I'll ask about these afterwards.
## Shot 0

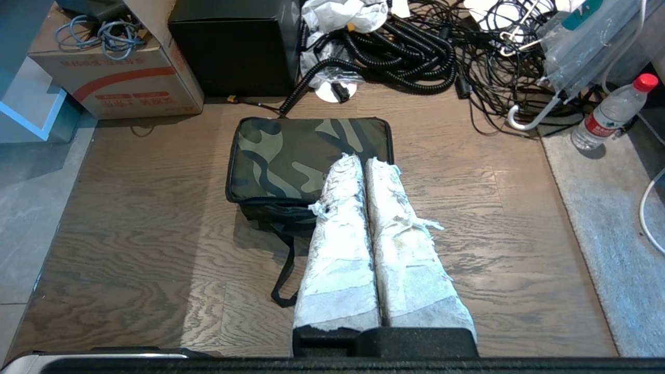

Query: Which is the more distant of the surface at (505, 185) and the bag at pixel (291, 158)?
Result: The surface at (505, 185) lies farther out.
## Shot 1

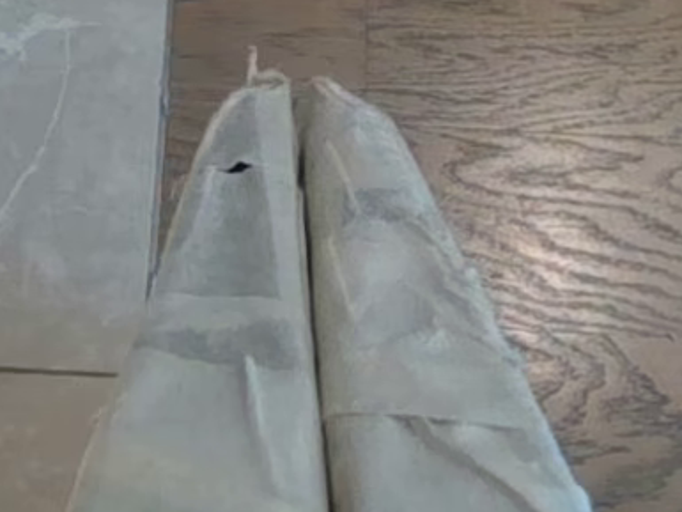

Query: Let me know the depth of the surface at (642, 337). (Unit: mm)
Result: That's 727 mm.
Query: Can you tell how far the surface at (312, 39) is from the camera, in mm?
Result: Maybe 745 mm.
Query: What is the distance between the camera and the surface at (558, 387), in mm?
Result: It's 715 mm away.
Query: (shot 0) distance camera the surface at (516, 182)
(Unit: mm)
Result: Around 787 mm.
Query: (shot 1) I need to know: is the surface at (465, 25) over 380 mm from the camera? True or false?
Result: true
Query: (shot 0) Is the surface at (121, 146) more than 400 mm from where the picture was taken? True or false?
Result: true
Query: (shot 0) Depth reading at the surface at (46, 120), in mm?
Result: Around 798 mm.
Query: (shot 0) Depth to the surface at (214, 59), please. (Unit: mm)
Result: 819 mm, roughly.
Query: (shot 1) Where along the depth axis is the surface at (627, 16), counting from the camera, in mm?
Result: Estimated at 774 mm.
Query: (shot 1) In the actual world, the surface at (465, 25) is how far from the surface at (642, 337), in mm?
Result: That's roughly 227 mm.
